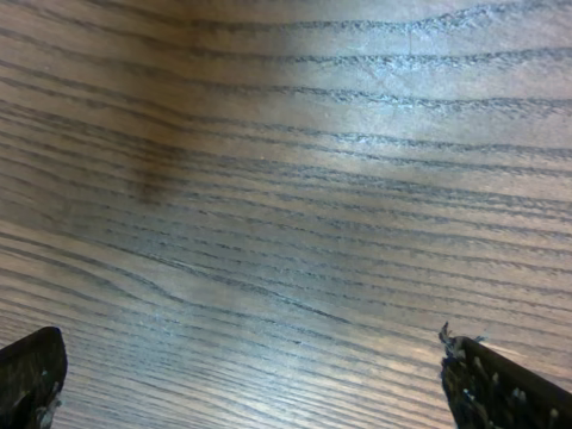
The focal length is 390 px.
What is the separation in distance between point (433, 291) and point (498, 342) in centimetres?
3.5

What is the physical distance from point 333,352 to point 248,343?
0.106 ft

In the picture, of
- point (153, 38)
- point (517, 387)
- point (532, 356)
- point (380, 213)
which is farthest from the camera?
point (532, 356)

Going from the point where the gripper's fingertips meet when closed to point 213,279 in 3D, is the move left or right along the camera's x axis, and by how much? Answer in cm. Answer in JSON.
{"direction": "left", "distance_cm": 1.8}

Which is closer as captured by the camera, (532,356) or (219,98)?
(219,98)

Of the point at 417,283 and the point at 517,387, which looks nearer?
the point at 517,387

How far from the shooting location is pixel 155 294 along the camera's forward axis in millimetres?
137

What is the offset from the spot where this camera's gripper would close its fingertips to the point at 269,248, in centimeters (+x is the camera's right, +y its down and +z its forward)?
(0.2, -2.2, 3.7)

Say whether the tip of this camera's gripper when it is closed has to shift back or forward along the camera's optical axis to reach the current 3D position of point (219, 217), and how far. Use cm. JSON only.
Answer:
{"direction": "forward", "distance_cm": 3.2}

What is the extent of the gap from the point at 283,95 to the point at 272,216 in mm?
38

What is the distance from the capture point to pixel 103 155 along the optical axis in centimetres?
11.9

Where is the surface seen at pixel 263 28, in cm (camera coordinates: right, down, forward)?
(-0.6, -5.2, 10.8)

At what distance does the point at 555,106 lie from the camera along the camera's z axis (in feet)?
0.387

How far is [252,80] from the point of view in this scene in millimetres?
112

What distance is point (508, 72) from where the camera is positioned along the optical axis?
0.114 meters

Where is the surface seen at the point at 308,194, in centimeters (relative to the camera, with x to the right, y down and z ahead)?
(0.7, -0.6, 12.5)

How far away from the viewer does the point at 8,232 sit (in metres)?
0.127

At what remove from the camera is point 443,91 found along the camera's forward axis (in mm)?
115

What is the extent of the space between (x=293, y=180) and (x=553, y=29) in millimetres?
83

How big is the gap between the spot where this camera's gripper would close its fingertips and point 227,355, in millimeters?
58

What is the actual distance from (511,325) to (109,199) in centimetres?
14.9

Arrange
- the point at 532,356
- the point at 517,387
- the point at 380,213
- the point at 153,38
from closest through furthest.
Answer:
the point at 517,387 < the point at 153,38 < the point at 380,213 < the point at 532,356

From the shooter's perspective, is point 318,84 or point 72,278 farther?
point 72,278

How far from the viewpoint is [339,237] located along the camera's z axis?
13.1cm

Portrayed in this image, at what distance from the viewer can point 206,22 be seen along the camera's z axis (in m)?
0.106

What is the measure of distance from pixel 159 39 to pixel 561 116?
12.0 cm

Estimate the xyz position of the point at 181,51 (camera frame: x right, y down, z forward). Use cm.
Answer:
(-3.0, -4.7, 10.9)
